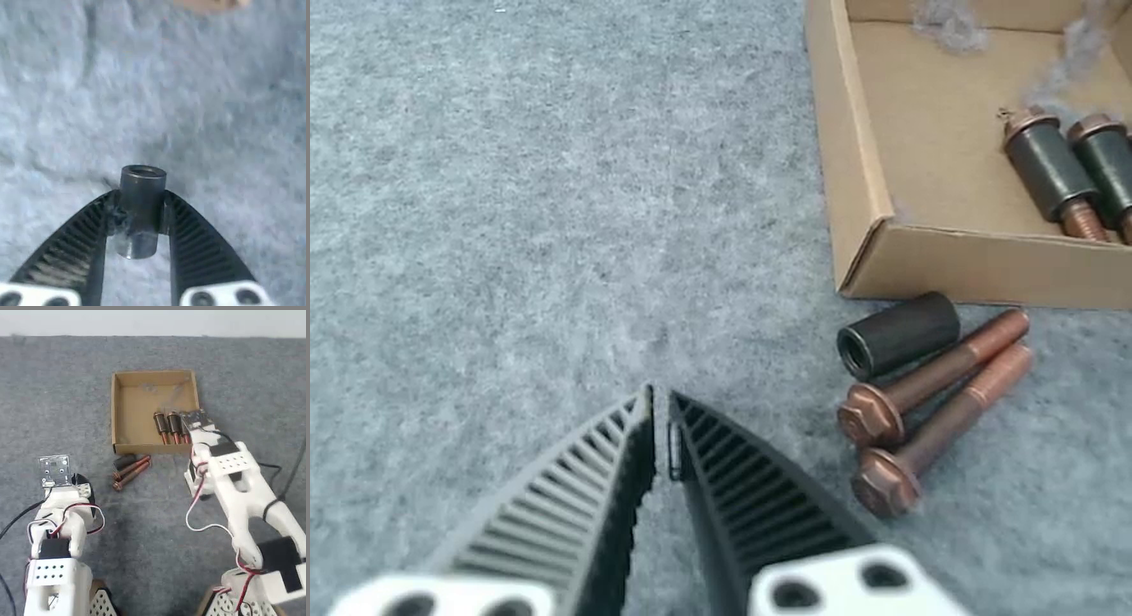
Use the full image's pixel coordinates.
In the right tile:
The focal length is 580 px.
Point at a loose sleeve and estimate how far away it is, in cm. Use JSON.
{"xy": [898, 334], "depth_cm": 17.3}
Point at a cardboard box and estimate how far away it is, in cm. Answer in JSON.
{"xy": [980, 264], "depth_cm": 17.9}
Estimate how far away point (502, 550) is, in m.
0.080
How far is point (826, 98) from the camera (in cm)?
22.2
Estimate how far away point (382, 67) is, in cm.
24.1
